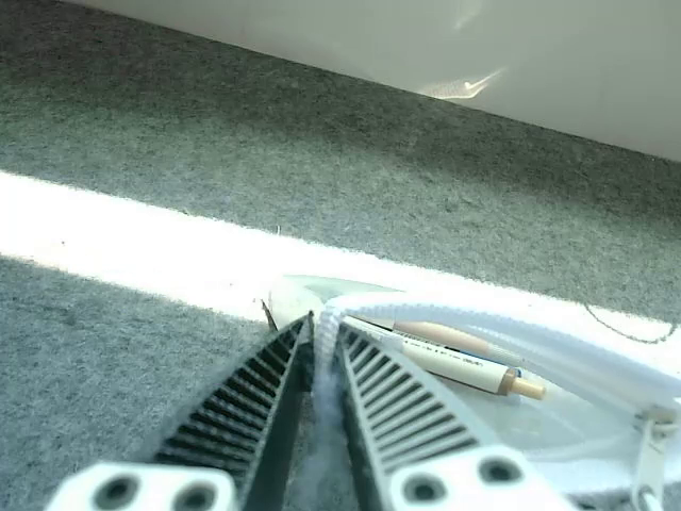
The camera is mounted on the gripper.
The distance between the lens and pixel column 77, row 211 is 0.330 meters.
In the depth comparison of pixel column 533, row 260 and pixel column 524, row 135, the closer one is pixel column 533, row 260.
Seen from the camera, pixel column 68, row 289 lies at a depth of 0.295 meters.
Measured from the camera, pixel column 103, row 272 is 0.308 meters away.
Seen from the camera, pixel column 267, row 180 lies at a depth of 0.394 meters.
